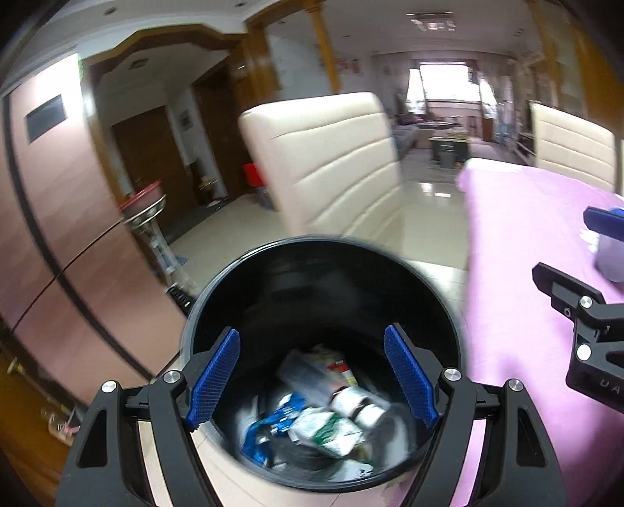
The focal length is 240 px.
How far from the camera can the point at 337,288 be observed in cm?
28.3

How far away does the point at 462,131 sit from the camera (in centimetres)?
257.8

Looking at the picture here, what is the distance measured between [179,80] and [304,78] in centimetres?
205.2

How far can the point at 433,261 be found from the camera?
57.39 inches

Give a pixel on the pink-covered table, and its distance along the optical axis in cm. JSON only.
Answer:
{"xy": [518, 273], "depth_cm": 18.7}

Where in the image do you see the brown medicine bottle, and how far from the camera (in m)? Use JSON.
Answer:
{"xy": [357, 403], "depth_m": 0.267}

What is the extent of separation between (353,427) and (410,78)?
6373 millimetres

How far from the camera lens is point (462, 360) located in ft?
0.484

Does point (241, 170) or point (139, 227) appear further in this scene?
point (241, 170)

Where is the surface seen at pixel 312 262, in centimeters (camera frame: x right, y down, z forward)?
(0.0, -0.4, 26.0)

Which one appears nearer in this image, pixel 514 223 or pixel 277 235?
pixel 514 223

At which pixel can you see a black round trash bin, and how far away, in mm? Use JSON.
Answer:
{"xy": [272, 273], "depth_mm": 246}

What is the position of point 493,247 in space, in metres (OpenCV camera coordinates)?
(0.219, -0.023, 0.231)

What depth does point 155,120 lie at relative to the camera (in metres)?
2.803

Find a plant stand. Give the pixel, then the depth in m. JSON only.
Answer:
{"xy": [148, 218], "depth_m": 1.172}

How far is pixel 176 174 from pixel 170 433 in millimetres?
4350

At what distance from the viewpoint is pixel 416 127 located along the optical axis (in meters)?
3.801

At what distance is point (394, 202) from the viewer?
583mm

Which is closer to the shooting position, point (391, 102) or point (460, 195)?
point (460, 195)

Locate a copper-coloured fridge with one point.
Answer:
(51,233)

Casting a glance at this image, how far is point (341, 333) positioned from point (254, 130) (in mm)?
317

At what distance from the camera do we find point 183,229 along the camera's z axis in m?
3.148
